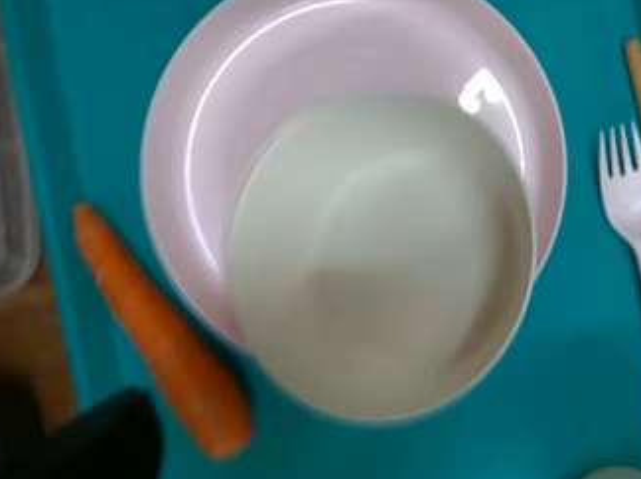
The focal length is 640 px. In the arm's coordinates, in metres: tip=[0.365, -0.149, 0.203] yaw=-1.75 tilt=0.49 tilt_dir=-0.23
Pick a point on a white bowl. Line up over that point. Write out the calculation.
White bowl: at (383, 239)
Spot straight below the gripper: (394, 290)
Gap right in the picture ≈ -0.005 m
Gap up in the picture ≈ 0.021 m
Picture right, in the arm's axes = (cos(yaw), sin(yaw)) = (cos(-1.75), sin(-1.75)) = (-0.178, -0.984)
Picture up, in the arm's axes = (-sin(yaw), cos(yaw)) = (0.984, -0.178)
Move = gap right * picture right + gap up * picture up = -0.005 * (-0.178, -0.984) + 0.021 * (0.984, -0.178) = (0.022, 0.001) m
Target = tip + move = (0.365, -0.149) + (0.022, 0.001) = (0.387, -0.148) m
Distance to move = sqrt(0.022^2 + 0.001^2) = 0.022 m
Lined up to begin with (within 0.02 m)? 0.022 >= 0.02, so no
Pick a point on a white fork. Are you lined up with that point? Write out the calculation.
White fork: at (630, 194)
Spot straight below the gripper: (394, 290)
Gap right in the picture ≈ 0.109 m
Gap up in the picture ≈ 0.043 m
Picture right, in the arm's axes = (cos(yaw), sin(yaw)) = (cos(-1.75), sin(-1.75)) = (-0.178, -0.984)
Picture up, in the arm's axes = (-sin(yaw), cos(yaw)) = (0.984, -0.178)
Move = gap right * picture right + gap up * picture up = 0.109 * (-0.178, -0.984) + 0.043 * (0.984, -0.178) = (0.023, -0.115) m
Target = tip + move = (0.365, -0.149) + (0.023, -0.115) = (0.388, -0.264) m
Distance to move = sqrt(0.023^2 + (-0.115)^2) = 0.117 m
Lined up (within 0.02 m)? 0.117 >= 0.02, so no
